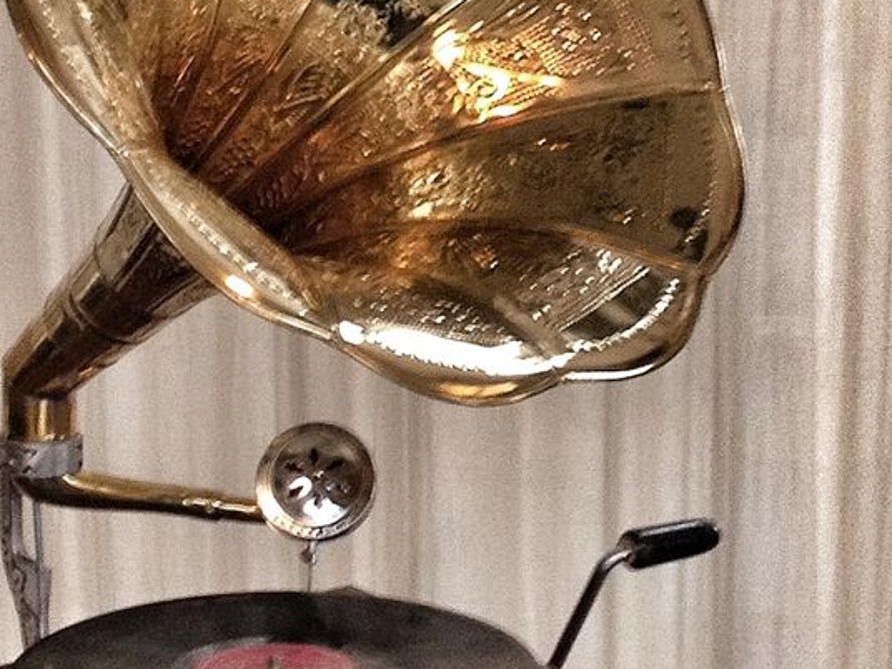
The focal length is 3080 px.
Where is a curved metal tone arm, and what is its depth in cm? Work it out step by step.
Location: (79, 493)
Opposite edges: (0, 531), (253, 498)
Size in pixels = √((253 - 0)² + (531 - 498)²) = 255 px
Actual size ≈ 12.8 cm
Depth = focal length · actual size / size in pixels = 3080 · 12.8 / 255 = 154.6 cm
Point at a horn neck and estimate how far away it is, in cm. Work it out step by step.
Location: (94, 320)
Opposite edges: (7, 435), (162, 233)
Size in pixels = √((162 - 7)² + (435 - 233)²) = 255 px
Actual size ≈ 12.4 cm
Depth = focal length · actual size / size in pixels = 3080 · 12.4 / 255 = 149.8 cm
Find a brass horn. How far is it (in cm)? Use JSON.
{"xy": [343, 64], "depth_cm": 155.1}
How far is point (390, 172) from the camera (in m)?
1.561
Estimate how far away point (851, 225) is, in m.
1.883
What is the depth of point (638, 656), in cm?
196.1
